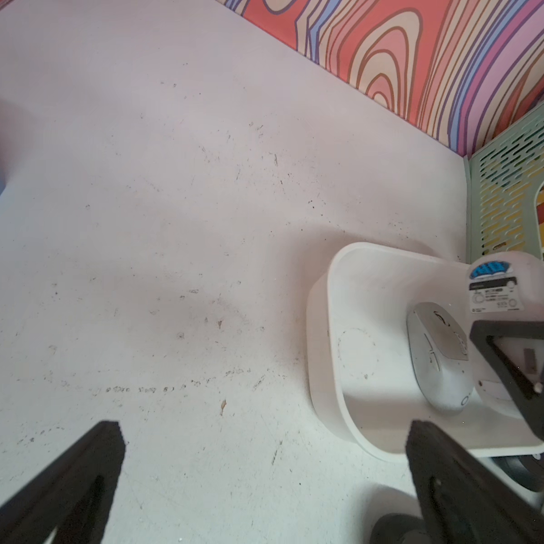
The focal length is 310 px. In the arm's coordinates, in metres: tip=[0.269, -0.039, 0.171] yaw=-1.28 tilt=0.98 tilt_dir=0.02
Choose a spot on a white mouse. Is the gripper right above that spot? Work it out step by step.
White mouse: pixel (435, 334)
Going straight down, the gripper lands at: (185, 432)
Offset right in the picture ≈ 0.245 m
Offset up in the picture ≈ 0.083 m
Picture right, in the arm's axes = (cos(yaw), sin(yaw)) = (cos(-1.28), sin(-1.28)) = (0.287, -0.958)
Picture up, in the arm's axes = (-sin(yaw), cos(yaw)) = (0.958, 0.287)
Move = offset right · picture right + offset up · picture up = 0.245 · (0.287, -0.958) + 0.083 · (0.958, 0.287) = (0.150, -0.211) m
Goal = tip + move = (0.269, -0.039) + (0.150, -0.211) = (0.419, -0.250) m
Length of the move = √(0.150² + (-0.211)²) = 0.259 m
Lined up (within 0.02 m)? 0.259 ≥ 0.02, so no
